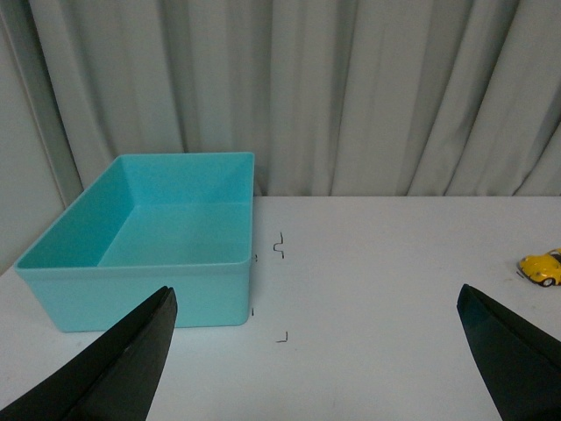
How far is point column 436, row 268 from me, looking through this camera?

Around 20.3 inches

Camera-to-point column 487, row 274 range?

Around 19.9 inches

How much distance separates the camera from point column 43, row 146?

Around 21.8 inches

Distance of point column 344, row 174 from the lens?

Around 25.1 inches

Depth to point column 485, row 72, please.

Around 22.1 inches

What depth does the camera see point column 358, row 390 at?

Around 13.8 inches

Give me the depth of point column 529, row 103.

Around 22.6 inches

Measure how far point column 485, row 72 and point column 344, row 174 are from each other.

Around 10.9 inches

